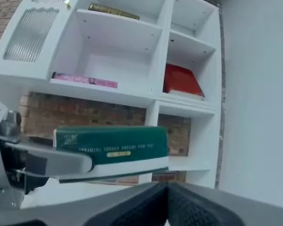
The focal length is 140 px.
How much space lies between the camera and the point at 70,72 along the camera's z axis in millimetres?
644

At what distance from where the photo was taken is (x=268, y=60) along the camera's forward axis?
1.830 ft

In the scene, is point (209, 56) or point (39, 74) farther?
point (209, 56)

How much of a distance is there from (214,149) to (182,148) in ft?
1.03

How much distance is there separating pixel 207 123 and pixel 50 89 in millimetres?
731

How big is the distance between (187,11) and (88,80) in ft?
2.38

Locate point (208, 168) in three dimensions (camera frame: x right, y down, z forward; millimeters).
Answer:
(285, 243, 521)

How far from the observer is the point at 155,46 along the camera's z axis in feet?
2.15

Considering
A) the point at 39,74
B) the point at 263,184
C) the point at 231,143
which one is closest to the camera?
the point at 39,74

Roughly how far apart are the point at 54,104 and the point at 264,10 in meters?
1.45

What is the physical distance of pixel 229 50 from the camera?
3.033 feet

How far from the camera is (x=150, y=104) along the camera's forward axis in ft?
2.01

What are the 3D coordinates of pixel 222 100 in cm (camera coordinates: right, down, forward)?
(60.8, -9.9, 92.1)

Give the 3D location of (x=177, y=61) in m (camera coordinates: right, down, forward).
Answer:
(0.209, -0.317, 0.782)

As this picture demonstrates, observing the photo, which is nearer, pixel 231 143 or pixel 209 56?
pixel 209 56

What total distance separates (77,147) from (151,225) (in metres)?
0.12

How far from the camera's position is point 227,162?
2.656 ft

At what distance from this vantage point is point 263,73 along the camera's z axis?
598 millimetres

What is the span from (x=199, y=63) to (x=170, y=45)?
0.733 feet

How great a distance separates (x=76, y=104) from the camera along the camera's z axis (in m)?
0.76

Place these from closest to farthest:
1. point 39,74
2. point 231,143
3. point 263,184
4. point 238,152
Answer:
point 39,74
point 263,184
point 238,152
point 231,143

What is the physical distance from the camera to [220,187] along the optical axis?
2.690 feet

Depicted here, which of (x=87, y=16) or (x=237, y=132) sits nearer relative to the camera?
(x=87, y=16)
